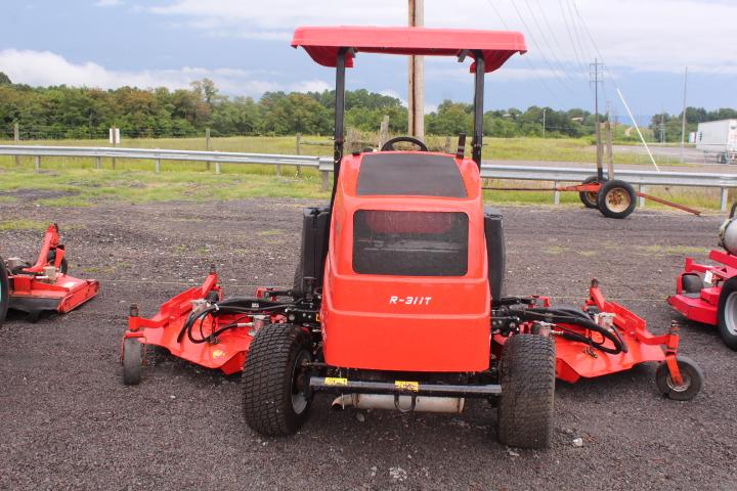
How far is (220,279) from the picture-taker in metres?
8.26

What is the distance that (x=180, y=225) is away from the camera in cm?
1148

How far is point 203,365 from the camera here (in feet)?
16.9

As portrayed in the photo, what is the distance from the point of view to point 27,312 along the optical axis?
257 inches

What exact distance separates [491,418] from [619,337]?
126 centimetres

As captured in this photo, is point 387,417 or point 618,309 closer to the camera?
point 387,417

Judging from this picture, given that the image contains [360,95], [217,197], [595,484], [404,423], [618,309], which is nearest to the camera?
[595,484]

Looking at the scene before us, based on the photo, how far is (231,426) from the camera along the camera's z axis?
4.44 metres

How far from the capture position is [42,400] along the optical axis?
15.5 feet

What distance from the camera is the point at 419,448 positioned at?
4.21 m

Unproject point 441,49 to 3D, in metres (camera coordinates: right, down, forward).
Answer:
(0.50, -1.34, 4.81)

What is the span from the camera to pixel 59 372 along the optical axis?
17.2 ft

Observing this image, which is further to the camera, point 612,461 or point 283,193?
point 283,193

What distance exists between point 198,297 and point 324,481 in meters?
2.76

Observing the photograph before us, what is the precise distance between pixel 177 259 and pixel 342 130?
16.7 ft

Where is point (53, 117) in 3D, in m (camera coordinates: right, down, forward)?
(-17.65, -7.20, 39.53)

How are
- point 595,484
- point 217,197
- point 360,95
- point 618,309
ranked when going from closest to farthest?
point 595,484, point 618,309, point 217,197, point 360,95

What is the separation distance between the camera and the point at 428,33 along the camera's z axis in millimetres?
4500

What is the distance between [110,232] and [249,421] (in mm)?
7391

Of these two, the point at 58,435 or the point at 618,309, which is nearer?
the point at 58,435

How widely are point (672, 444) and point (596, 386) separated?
3.03ft

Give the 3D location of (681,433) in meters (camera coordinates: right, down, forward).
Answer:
(1.99, 1.19, 4.48)

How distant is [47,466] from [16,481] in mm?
177
